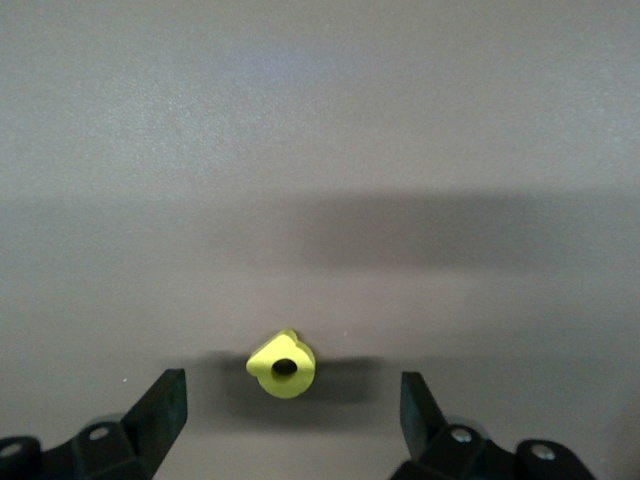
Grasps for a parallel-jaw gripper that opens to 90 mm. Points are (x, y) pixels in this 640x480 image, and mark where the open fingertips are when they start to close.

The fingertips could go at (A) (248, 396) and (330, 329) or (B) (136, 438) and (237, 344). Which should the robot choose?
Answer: A

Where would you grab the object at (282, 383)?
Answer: [[246, 393], [327, 328]]

